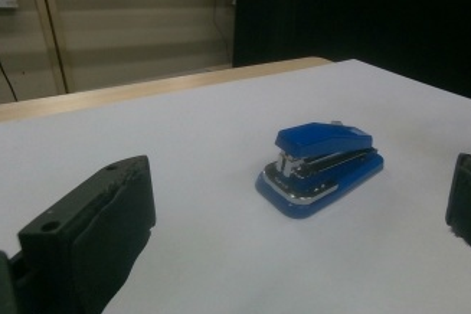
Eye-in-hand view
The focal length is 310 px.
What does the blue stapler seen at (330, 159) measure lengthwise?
about 107 mm
